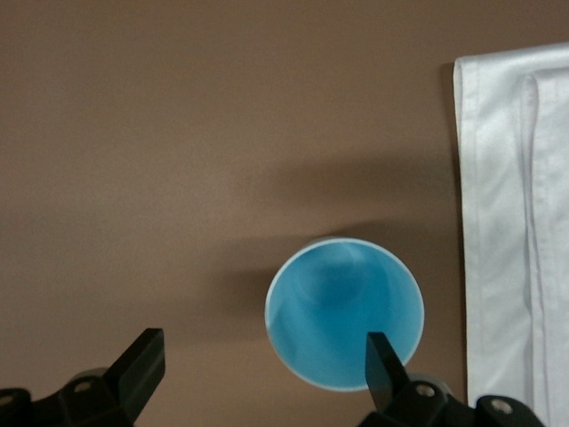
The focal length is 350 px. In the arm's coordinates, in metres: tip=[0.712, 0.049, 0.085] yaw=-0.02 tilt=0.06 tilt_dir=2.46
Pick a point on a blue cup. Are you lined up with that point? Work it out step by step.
Blue cup: pixel (342, 289)
Spot straight below the gripper: (266, 343)
Gap right in the image ≈ 0.046 m
Gap up in the image ≈ 0.005 m
Image right, in the arm's axes = (cos(yaw), sin(yaw)) = (cos(-0.02), sin(-0.02)) = (1.000, -0.020)
Image up, in the arm's axes = (-sin(yaw), cos(yaw)) = (0.020, 1.000)
Move = gap right * image right + gap up * image up = 0.046 * (1.000, -0.020) + 0.005 * (0.020, 1.000) = (0.046, 0.004) m
Target = tip + move = (0.712, 0.049) + (0.046, 0.004) = (0.758, 0.053) m
Distance to move = sqrt(0.046^2 + 0.004^2) = 0.046 m
Lined up (within 0.02 m)? 0.046 >= 0.02, so no
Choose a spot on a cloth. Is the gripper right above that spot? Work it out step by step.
Cloth: pixel (510, 93)
Spot straight below the gripper: (266, 343)
Gap right in the image ≈ 0.159 m
Gap up in the image ≈ 0.138 m
Image right, in the arm's axes = (cos(yaw), sin(yaw)) = (cos(-0.02), sin(-0.02)) = (1.000, -0.020)
Image up, in the arm's axes = (-sin(yaw), cos(yaw)) = (0.020, 1.000)
Move = gap right * image right + gap up * image up = 0.159 * (1.000, -0.020) + 0.138 * (0.020, 1.000) = (0.162, 0.135) m
Target = tip + move = (0.712, 0.049) + (0.162, 0.135) = (0.874, 0.184) m
Distance to move = sqrt(0.162^2 + 0.135^2) = 0.211 m
Lined up (within 0.02 m)? 0.211 >= 0.02, so no
